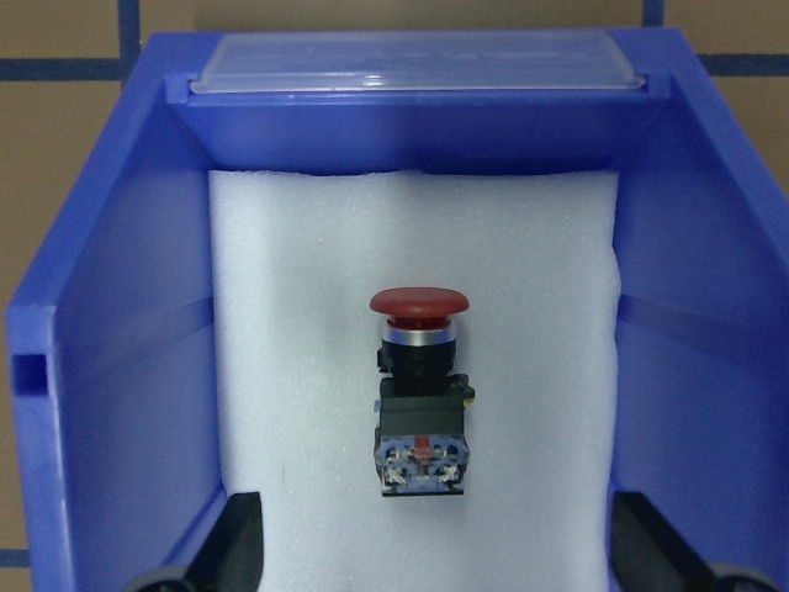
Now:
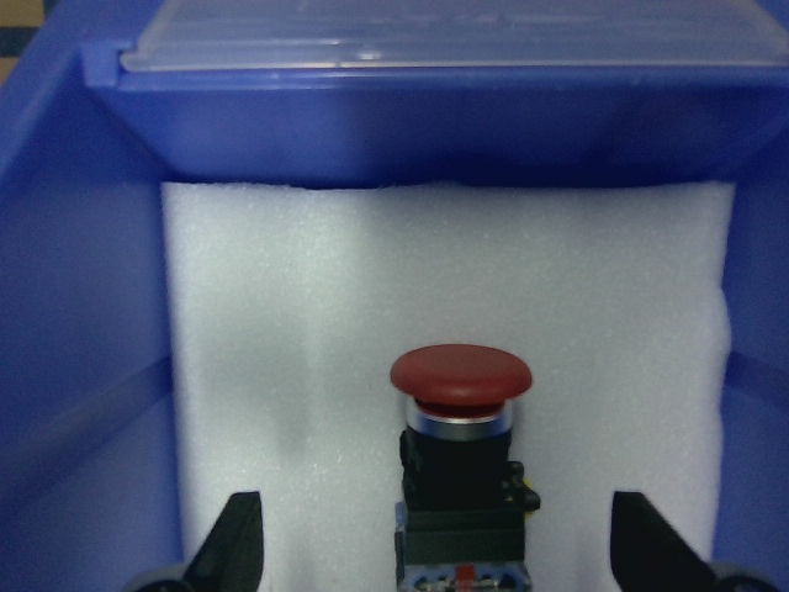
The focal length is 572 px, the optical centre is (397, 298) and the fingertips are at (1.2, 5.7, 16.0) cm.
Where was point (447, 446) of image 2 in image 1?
[408, 350]
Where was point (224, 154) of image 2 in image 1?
[254, 150]
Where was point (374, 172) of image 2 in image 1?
[360, 163]
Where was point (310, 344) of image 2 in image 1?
[313, 288]
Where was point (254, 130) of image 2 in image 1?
[276, 133]
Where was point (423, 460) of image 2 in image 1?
[392, 363]
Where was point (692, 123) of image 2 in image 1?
[583, 129]
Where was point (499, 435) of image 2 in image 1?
[446, 343]
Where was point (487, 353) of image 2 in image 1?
[440, 290]
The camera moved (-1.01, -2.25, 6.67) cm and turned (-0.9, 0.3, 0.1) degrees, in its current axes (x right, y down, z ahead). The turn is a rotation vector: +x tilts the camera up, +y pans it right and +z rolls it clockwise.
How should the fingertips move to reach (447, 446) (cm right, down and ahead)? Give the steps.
Same point in image 1: (408, 350)
Lens distortion: small
Without the rotation = (408, 350) rotated by (0.9, -0.3, -0.1) degrees = (405, 341)
Shift in y = 341 - 446 = -105 px
Pixels from centre = 341 - 298 = 43 px
Depth = (focal length × move down - pixels from centre × move ahead) / shift = (572 × (-2.25) - 43 × 6.67) / (-105) = (-1287 - 286.81) / (-105) = -1573.81 / (-105) = 15.0 cm
Right of the camera = (x - centre x) × depth / focal length = (447 - 397) × 15.0 / 572 = 1.3 cm
Down from the camera = (y - centre y) × depth / focal length = (446 - 298) × 15.0 / 572 = 3.9 cm
Offset = (right, down, depth) - fingertips = (1.3, 3.9, 15.0) - (1.2, 5.7, 16.0) = (0.1, -1.8, -1.0) cm
Is that point where the fingertips would close? no
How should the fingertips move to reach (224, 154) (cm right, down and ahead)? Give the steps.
Same point in image 1: (254, 150)
Lens distortion: small
Without the rotation = (254, 150) rotated by (0.9, -0.3, -0.1) degrees = (250, 140)
Shift in x = 250 - 224 = 26 px
Pixels from centre = 250 - 397 = -147 px
Depth = (focal length × move right - pixels from centre × move ahead) / shift = (572 × (-1.01) - (-147) × 6.67) / 26 = (-577.72 - (-980.49)) / 26 = 402.77 / 26 = 15.5 cm
Right of the camera = (x - centre x) × depth / focal length = (224 - 397) × 15.5 / 572 = -4.7 cm
Down from the camera = (y - centre y) × depth / focal length = (154 - 298) × 15.5 / 572 = -3.9 cm
Offset = (right, down, depth) - fingertips = (-4.7, -3.9, 15.5) - (1.2, 5.7, 16.0) = (-5.9, -9.6, -0.5) cm
Is that point where the fingertips would close? no
